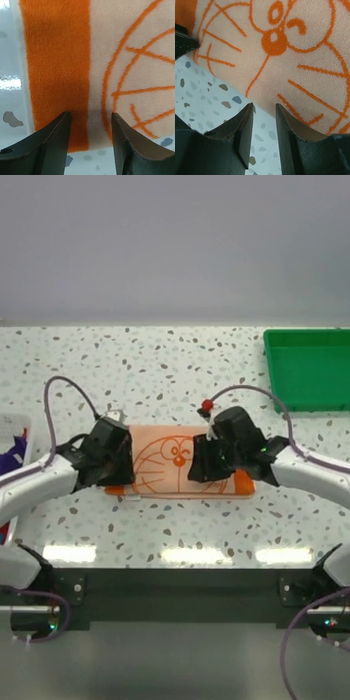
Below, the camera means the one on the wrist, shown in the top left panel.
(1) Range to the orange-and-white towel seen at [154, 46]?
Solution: About 154 millimetres
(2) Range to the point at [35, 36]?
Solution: About 141 millimetres
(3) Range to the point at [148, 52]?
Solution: About 155 millimetres
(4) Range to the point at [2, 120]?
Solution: About 162 millimetres
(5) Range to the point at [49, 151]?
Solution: About 83 millimetres
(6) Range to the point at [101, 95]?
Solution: About 163 millimetres
